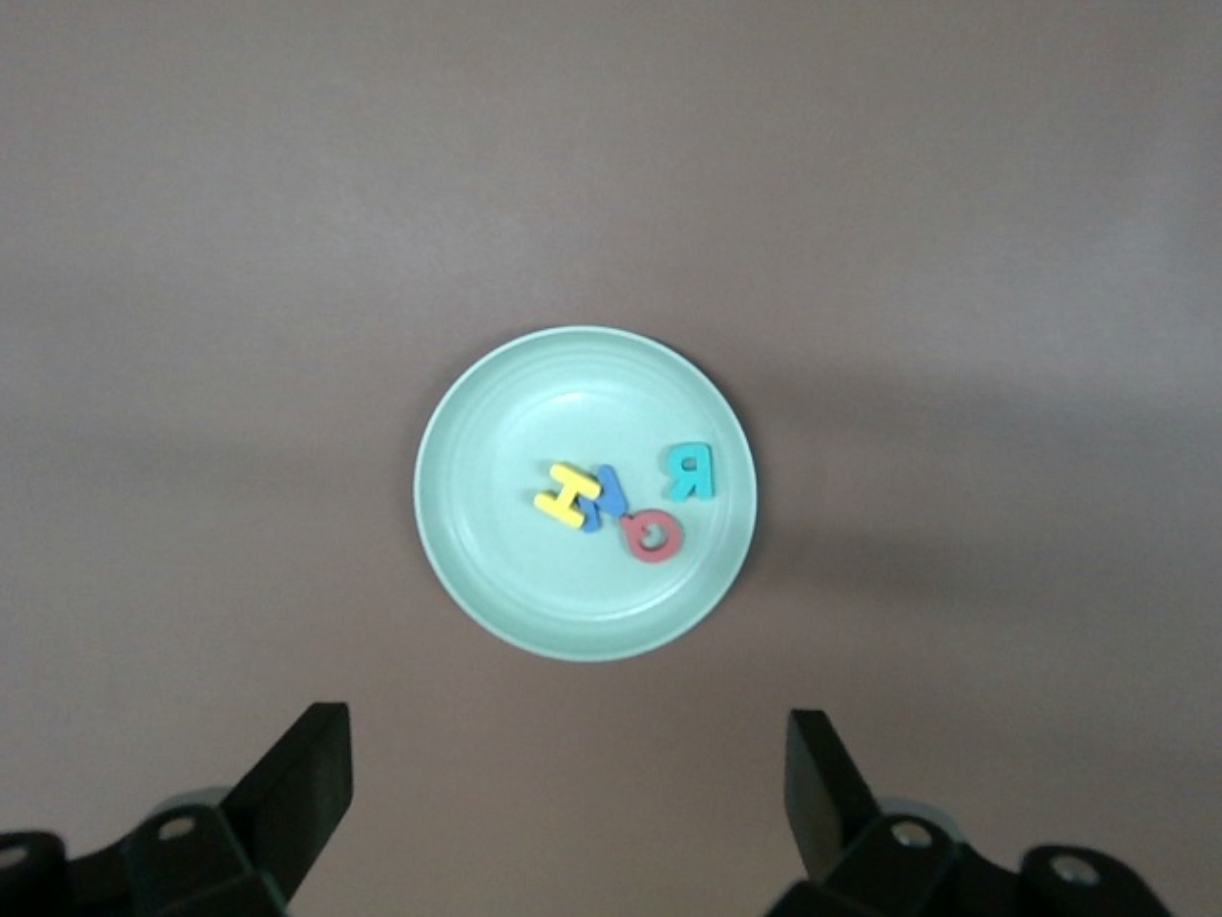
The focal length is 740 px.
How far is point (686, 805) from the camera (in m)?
0.493
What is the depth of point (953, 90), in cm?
40.0
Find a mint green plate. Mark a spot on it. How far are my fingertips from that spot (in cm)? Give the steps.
Where the fingertips would meet: pixel (570, 746), depth ≈ 16.4 cm
Mint green plate: pixel (587, 400), depth ≈ 43.7 cm
Ahead = object depth - fingertip depth = 43.7 - 16.4 = 27.3 cm
Right of the fingertips ≈ -0.7 cm
Down from the fingertips ≈ -10.1 cm
Distance = √(ahead² + right² + down²) = √(27.3² + (-0.7)² + (-10.1)²) = 29.1 cm
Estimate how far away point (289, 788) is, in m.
0.122
